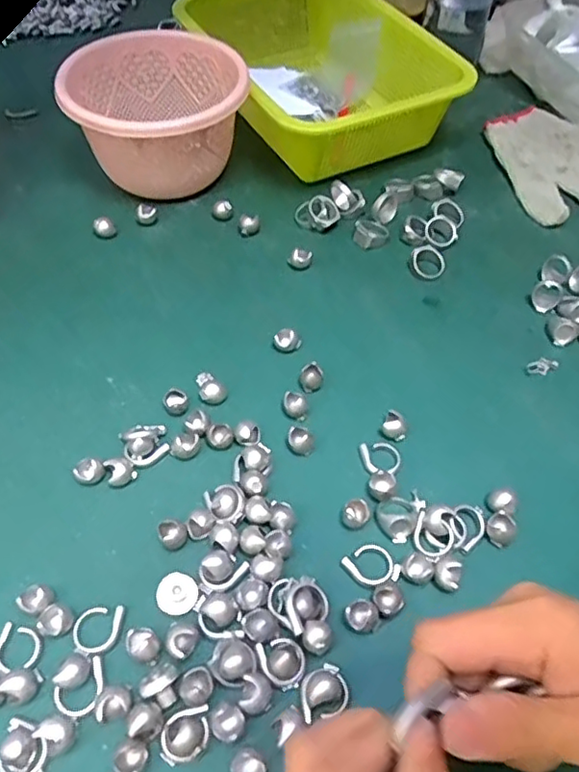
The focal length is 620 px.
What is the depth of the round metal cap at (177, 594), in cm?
32.2
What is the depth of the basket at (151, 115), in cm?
52.0
